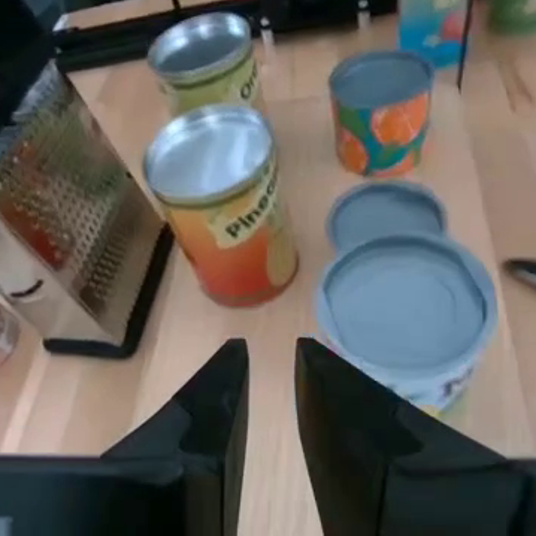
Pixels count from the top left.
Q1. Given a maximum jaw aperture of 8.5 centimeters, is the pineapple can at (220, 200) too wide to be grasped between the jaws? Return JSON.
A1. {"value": false}

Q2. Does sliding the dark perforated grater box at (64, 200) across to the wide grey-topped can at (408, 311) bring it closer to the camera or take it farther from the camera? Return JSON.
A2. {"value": "closer"}

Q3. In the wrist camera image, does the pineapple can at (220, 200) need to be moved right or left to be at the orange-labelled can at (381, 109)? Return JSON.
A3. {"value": "right"}

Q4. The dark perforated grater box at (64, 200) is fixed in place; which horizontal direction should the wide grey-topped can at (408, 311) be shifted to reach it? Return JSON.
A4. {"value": "left"}

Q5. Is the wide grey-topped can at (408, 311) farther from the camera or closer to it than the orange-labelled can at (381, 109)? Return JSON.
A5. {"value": "closer"}

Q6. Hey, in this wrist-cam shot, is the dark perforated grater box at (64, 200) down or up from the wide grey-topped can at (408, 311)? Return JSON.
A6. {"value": "up"}

